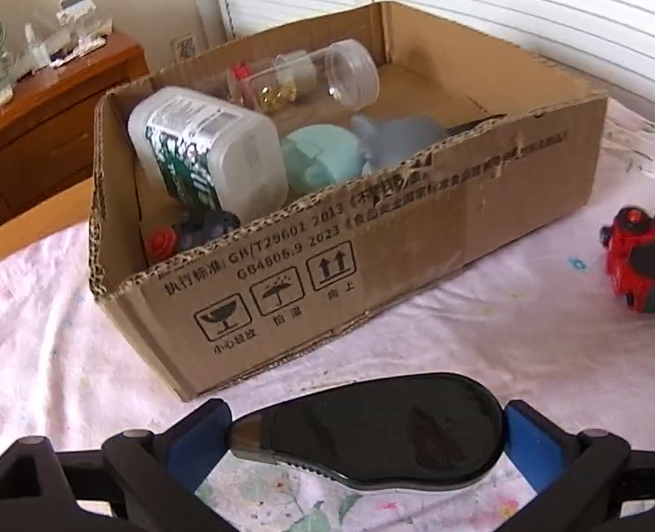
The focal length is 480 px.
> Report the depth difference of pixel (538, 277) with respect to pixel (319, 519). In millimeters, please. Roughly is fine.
63 millimetres
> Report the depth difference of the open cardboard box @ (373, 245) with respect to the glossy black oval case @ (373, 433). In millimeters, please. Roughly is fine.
67 millimetres
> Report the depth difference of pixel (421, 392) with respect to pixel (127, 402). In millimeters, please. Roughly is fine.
-79 millimetres
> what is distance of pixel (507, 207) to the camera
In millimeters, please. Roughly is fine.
220 millimetres
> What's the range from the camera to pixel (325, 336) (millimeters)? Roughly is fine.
222 millimetres
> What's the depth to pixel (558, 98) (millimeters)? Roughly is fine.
240 millimetres
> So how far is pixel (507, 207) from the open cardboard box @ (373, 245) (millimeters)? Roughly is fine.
74 millimetres
